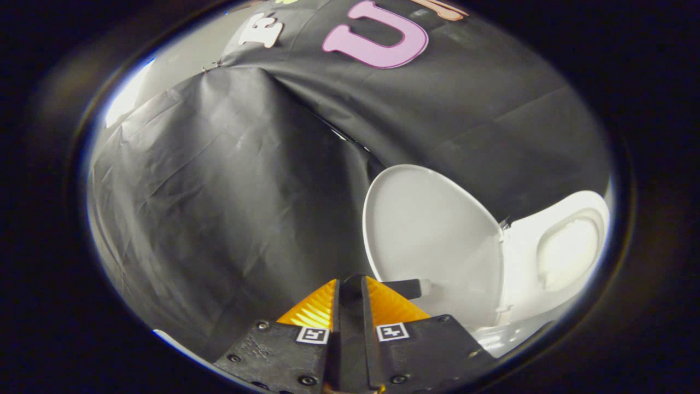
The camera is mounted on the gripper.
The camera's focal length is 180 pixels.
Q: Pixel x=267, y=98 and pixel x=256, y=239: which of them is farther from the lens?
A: pixel x=267, y=98
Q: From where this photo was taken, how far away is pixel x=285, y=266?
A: 33.2 centimetres
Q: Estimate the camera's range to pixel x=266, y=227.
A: 34.6 centimetres
